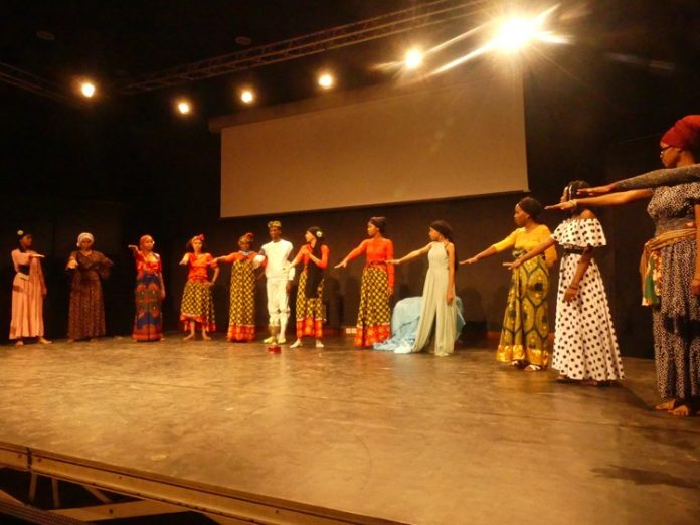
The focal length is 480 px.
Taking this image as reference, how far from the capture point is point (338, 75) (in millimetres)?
6484

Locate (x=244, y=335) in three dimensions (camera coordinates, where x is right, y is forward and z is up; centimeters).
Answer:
(-143, 653, -99)

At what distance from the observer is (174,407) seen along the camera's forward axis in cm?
287

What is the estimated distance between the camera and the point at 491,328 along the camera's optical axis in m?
6.30

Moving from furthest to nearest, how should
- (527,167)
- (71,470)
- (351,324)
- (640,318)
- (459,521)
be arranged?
(351,324) > (527,167) > (640,318) > (71,470) > (459,521)

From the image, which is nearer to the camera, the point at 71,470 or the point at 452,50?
the point at 71,470

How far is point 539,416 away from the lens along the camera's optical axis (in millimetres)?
2557

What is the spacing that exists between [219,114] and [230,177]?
1.08 meters

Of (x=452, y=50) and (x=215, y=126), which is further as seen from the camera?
(x=215, y=126)

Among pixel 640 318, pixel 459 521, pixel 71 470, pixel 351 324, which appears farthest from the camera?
pixel 351 324

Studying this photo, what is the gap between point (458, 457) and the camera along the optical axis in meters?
1.97

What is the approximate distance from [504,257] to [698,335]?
3.99 meters

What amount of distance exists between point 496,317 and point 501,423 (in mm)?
4002

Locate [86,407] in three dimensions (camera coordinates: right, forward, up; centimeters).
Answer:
(-159, 289, -88)

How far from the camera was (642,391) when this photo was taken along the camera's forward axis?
3197 millimetres

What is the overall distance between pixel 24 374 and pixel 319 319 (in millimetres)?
3019

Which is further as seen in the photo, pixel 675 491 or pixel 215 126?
pixel 215 126

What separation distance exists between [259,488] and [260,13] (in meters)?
4.89

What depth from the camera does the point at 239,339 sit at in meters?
6.54

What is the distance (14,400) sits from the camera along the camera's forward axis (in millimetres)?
3123

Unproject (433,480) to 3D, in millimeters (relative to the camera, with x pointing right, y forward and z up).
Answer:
(302, 1729, -784)

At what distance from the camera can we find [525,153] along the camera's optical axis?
585 centimetres

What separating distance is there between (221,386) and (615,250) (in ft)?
13.7
